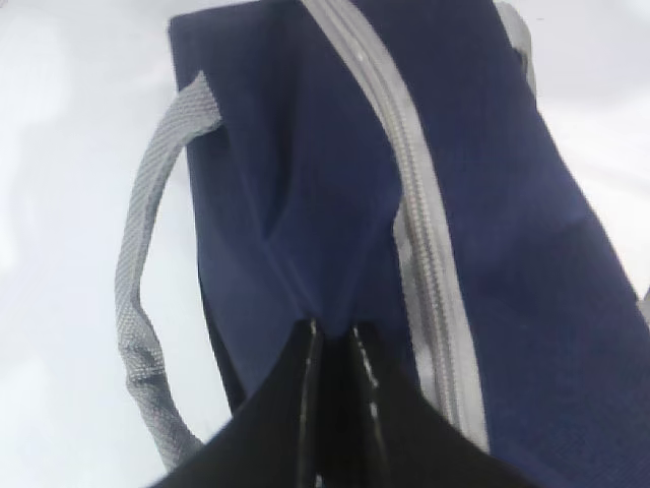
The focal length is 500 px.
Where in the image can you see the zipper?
(421,225)

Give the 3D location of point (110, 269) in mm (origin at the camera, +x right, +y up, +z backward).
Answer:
(-163, -32, -380)

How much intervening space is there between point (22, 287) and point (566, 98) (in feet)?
1.469

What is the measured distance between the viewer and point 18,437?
13.95 inches

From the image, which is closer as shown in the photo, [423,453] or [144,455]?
[423,453]

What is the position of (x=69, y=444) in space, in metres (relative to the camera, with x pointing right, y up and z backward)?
(-0.179, -0.151, -0.352)

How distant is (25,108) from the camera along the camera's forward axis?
41.4cm

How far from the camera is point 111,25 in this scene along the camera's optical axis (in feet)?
1.407

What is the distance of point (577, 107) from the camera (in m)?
0.402

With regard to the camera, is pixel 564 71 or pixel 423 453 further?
pixel 564 71

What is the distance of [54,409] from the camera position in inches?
14.10

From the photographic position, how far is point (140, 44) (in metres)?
0.423

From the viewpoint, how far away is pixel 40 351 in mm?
368

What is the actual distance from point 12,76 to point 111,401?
0.278 m

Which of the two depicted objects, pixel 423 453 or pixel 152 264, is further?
pixel 152 264

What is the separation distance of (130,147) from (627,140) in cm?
39.2

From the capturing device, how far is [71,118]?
0.410 metres

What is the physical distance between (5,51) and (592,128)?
1.598 feet
